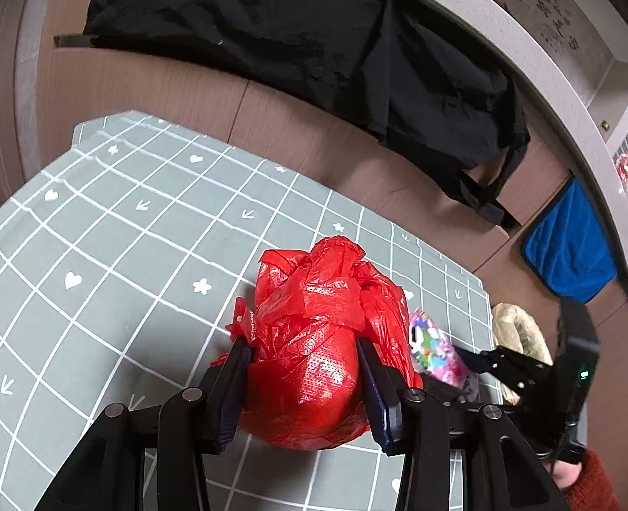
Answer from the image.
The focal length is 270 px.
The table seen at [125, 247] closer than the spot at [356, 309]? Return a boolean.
false
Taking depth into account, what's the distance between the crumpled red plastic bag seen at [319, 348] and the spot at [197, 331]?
10.9 centimetres
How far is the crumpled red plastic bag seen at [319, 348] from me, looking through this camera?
9.5 centimetres
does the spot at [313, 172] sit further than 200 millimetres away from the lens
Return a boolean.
true
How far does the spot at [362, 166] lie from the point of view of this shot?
33.6 centimetres
